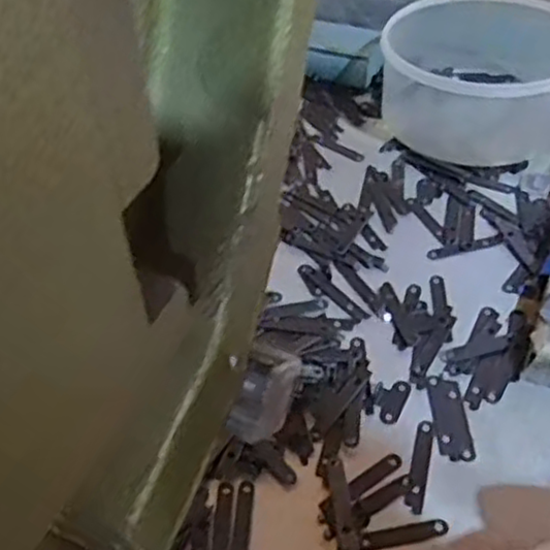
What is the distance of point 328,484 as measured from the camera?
37.3 centimetres

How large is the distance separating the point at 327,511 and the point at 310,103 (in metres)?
0.35

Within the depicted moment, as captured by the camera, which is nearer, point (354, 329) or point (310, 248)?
point (354, 329)

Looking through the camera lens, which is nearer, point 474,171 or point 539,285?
point 539,285

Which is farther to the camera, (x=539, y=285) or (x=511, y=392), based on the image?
(x=539, y=285)

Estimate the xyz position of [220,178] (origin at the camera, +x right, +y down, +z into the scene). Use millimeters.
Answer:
(-12, -21, 157)

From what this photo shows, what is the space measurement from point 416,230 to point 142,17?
1.219ft

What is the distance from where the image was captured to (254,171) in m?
0.15

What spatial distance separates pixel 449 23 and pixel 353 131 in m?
0.14

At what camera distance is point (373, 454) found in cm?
38.4

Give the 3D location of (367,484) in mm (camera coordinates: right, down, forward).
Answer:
(47, 106, 373)

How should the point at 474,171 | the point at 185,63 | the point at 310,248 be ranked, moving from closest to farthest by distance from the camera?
1. the point at 185,63
2. the point at 310,248
3. the point at 474,171

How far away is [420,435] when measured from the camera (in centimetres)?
39.2

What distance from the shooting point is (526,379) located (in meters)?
0.41

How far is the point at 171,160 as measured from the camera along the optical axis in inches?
6.34

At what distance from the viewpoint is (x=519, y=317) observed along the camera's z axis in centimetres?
44.7

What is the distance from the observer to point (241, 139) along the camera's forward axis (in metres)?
0.15

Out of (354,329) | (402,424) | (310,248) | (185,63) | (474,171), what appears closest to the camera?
(185,63)

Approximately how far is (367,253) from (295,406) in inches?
5.12

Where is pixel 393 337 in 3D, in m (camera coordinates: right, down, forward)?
(0.069, 0.037, 0.435)

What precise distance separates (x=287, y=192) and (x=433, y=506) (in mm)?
256

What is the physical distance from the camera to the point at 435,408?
40.2 centimetres

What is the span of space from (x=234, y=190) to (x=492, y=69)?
57.1cm
